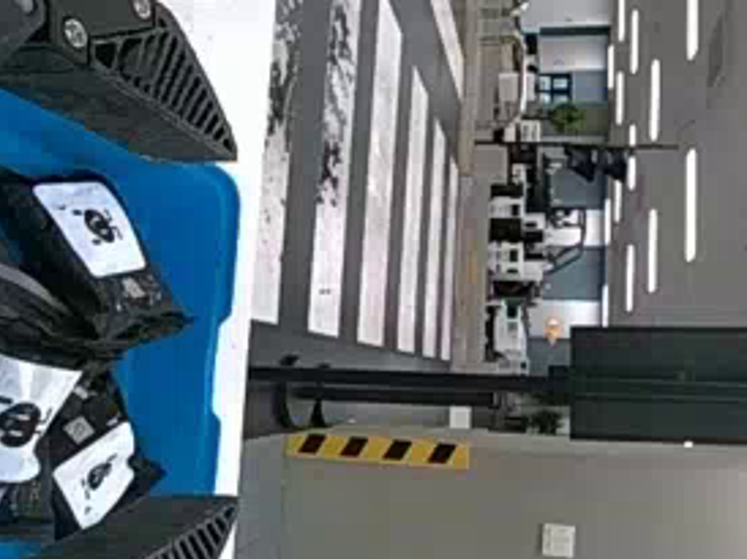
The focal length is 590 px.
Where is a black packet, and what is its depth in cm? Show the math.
Location: (64, 222)
Opposite edges: (42, 180), (137, 346)
Size in the image = √((137 − 42)² + (346 − 180)²) = 191 px
Actual size ≈ 11.9 cm
Distance from the camera = focal length × actual size / size in the image = 590 × 11.9 / 191 = 36.8 cm
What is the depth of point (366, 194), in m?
3.523
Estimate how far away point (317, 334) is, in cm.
287.8
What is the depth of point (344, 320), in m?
3.257
